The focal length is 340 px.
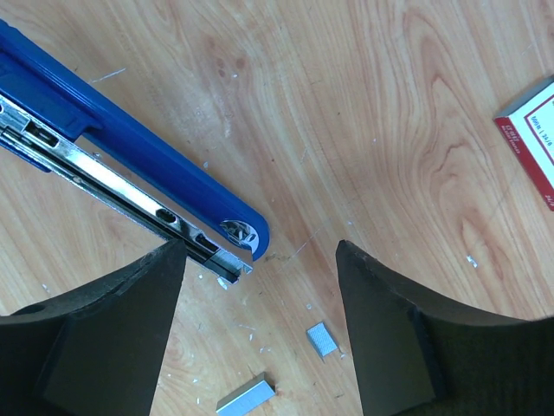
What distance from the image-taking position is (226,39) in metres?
0.18

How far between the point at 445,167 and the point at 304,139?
85 mm

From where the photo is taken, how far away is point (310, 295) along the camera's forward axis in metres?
0.20

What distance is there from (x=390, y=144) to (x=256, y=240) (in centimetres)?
9.4

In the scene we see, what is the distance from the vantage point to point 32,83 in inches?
4.90

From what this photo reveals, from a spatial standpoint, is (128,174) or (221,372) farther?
(221,372)

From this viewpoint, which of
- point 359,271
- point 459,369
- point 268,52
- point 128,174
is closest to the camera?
point 459,369

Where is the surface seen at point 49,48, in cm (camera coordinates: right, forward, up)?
(-12.0, 17.8, 8.4)

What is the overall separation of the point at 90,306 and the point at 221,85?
0.458 ft

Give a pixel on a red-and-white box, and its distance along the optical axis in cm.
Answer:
(532,138), 18.3 cm

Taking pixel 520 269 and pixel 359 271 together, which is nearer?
pixel 359 271

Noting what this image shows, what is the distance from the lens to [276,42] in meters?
0.18

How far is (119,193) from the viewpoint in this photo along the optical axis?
0.461 feet

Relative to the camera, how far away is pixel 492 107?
191 mm

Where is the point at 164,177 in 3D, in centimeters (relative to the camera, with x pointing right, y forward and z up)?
(-5.2, 15.8, 1.3)

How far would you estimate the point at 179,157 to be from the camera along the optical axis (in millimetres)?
162

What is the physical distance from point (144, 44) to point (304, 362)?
0.680ft

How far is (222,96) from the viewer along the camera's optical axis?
0.18m
